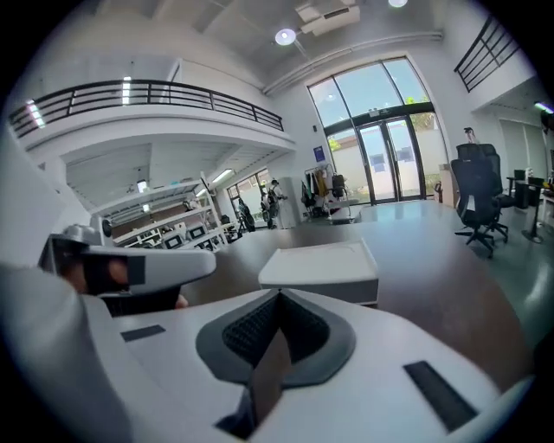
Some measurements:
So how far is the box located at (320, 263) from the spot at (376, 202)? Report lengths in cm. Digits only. 447
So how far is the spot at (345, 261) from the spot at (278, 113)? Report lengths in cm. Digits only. 538
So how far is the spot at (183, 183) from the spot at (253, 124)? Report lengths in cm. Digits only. 212
